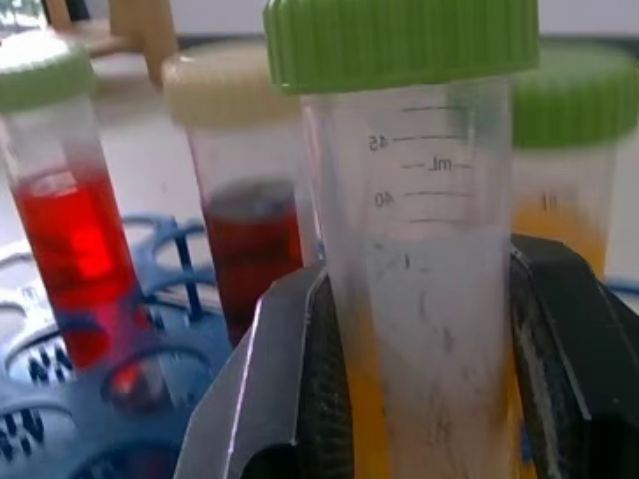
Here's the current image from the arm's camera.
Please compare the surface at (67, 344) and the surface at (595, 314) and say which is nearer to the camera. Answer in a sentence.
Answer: Weighing the surface at (67, 344) against the surface at (595, 314) for camera distance, the nearer is the surface at (595, 314).
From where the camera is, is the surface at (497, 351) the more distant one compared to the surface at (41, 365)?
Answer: no
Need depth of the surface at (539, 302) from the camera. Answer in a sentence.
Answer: The z-distance from the camera to the surface at (539, 302) is 7.8 centimeters.
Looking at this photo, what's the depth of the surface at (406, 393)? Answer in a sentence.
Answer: The camera is separated from the surface at (406, 393) by 9.1 centimeters.
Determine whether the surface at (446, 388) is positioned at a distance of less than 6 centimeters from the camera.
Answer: no
